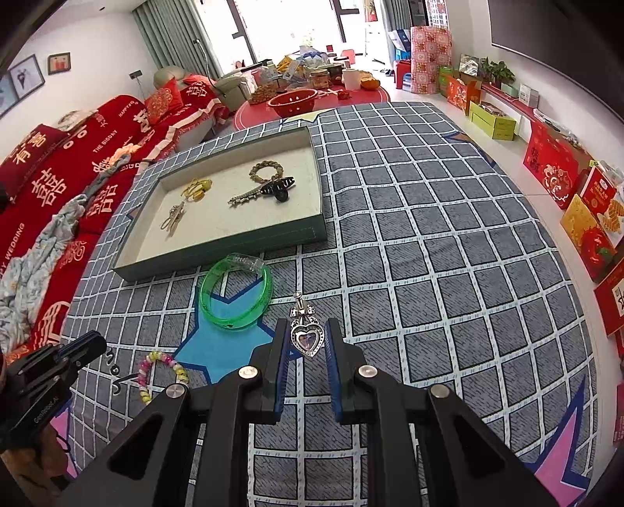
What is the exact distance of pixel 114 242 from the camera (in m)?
0.361

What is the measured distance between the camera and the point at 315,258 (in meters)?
0.225

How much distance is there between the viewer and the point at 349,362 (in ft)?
0.271

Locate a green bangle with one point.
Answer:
[235,292]

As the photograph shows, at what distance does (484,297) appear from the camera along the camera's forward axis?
162 mm

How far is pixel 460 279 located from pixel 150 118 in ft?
8.202

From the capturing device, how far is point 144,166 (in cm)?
100.8

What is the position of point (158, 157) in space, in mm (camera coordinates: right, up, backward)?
(-851, 634, -1099)

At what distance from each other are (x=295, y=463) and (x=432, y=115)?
0.548 meters

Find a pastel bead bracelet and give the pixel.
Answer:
(162,370)

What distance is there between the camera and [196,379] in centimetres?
18.2

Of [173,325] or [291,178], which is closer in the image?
[173,325]

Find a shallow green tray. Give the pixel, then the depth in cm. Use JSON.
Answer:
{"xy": [218, 249], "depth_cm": 23.3}

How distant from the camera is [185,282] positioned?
0.249 m

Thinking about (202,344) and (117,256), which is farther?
(117,256)

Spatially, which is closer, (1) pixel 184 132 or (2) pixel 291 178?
(2) pixel 291 178

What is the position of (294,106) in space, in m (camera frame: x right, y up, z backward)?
(-0.036, 0.531, -0.669)

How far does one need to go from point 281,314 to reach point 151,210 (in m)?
0.319

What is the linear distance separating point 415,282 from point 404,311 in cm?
3.0

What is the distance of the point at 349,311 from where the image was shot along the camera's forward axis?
0.621ft

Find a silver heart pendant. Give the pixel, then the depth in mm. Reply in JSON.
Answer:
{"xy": [307, 339], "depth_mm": 129}
